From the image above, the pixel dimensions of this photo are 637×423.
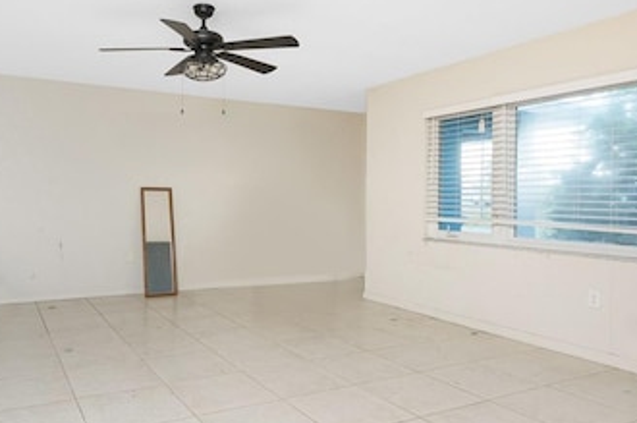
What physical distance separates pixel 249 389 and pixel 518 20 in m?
3.22

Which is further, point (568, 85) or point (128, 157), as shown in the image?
point (128, 157)

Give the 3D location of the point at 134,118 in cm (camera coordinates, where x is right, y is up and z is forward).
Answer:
(-226, 112, 563)

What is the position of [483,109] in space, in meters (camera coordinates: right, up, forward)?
(1.43, 0.93, 4.67)

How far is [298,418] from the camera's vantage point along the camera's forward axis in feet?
8.64

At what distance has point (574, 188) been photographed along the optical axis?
410 cm

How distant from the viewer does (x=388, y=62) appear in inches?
191

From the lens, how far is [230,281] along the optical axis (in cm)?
646

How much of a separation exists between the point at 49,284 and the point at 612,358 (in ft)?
17.1

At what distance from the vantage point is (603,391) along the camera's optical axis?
3312 millimetres

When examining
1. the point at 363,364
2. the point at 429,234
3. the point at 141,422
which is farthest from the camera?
the point at 429,234

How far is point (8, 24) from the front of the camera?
3458 mm

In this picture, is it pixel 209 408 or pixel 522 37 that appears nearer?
pixel 209 408

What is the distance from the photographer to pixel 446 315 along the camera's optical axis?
16.3ft

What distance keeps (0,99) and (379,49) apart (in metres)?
3.95

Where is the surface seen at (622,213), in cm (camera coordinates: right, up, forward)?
(209, 0, 383)

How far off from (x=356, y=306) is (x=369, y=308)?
0.53 ft

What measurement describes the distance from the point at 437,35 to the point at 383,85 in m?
1.58

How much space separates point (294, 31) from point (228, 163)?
279 cm

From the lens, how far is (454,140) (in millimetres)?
5031

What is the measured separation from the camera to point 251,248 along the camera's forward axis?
665cm

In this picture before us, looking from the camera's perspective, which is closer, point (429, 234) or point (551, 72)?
point (551, 72)

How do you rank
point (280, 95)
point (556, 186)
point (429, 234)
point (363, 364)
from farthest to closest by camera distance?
point (280, 95), point (429, 234), point (556, 186), point (363, 364)
